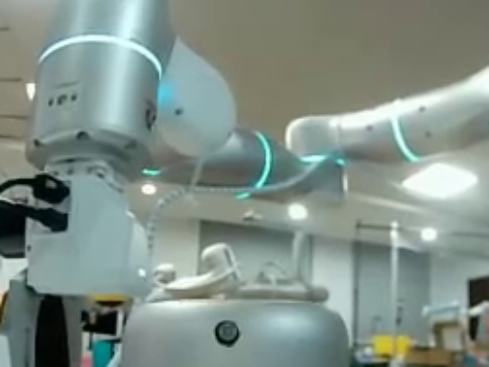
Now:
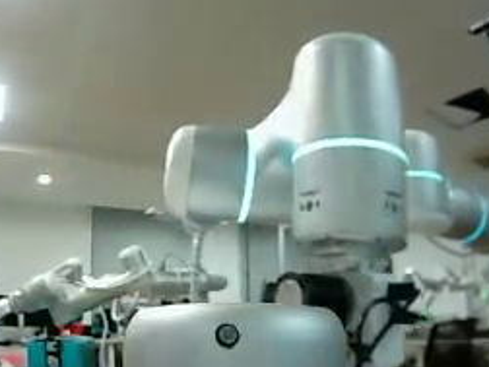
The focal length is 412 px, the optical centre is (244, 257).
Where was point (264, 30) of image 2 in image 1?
[364, 23]
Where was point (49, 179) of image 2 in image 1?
[153, 189]
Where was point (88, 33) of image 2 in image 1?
[180, 33]
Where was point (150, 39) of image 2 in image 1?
[245, 37]
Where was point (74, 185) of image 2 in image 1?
[180, 196]
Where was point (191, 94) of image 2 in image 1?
[294, 97]
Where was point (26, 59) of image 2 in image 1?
hidden
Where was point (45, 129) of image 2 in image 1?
hidden
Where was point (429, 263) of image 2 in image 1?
out of view
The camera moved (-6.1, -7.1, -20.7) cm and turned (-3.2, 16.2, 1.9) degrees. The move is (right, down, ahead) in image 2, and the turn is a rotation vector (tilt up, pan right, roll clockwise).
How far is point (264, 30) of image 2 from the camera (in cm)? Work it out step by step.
In image 1: (364, 23)
Lens distortion: too large to triangulate
Depth by eye ≈ 221.1 cm
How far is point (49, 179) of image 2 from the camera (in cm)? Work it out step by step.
In image 1: (153, 189)
Lens distortion: too large to triangulate
Depth by eye ≈ 417.3 cm
